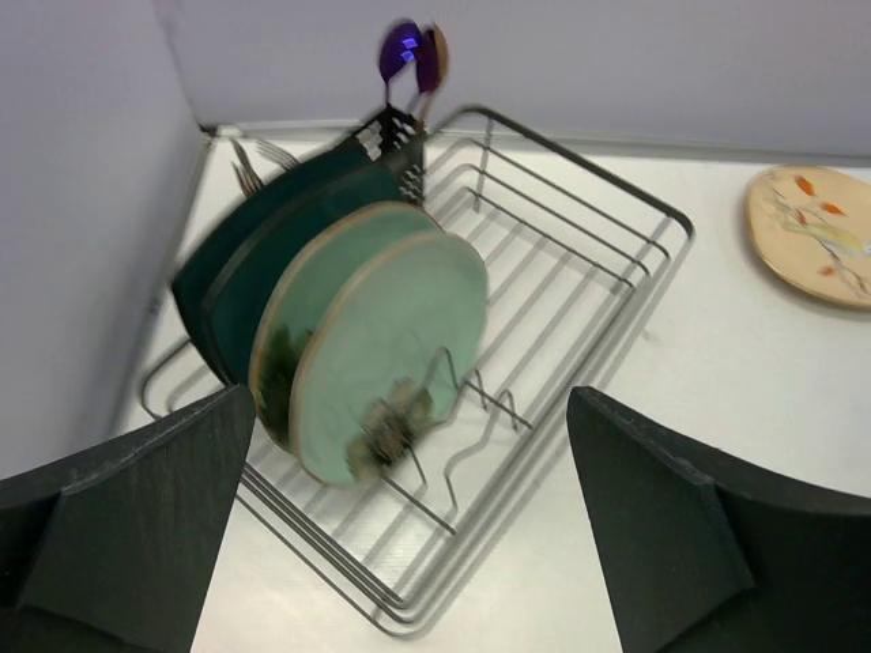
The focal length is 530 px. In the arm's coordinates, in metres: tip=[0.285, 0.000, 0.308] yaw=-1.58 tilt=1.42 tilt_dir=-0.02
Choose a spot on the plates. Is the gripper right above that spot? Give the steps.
Plates: pixel (395, 327)
Going straight down, the gripper lands at: (400, 557)
Offset right in the picture ≈ -0.009 m
Offset up in the picture ≈ 0.126 m
Picture right, in the arm's axes = (cos(yaw), sin(yaw)) = (cos(-1.58), sin(-1.58)) = (-0.009, -1.000)
Picture up, in the arm's axes = (-sin(yaw), cos(yaw)) = (1.000, -0.009)
Move = offset right × picture right + offset up × picture up = -0.009 × (-0.009, -1.000) + 0.126 × (1.000, -0.009) = (0.126, 0.008) m
Target = tip + move = (0.285, 0.000) + (0.126, 0.008) = (0.411, 0.008) m
Length of the move = √(0.126² + 0.008²) = 0.126 m
Lined up (within 0.02 m)? 0.126 ≥ 0.02, so no
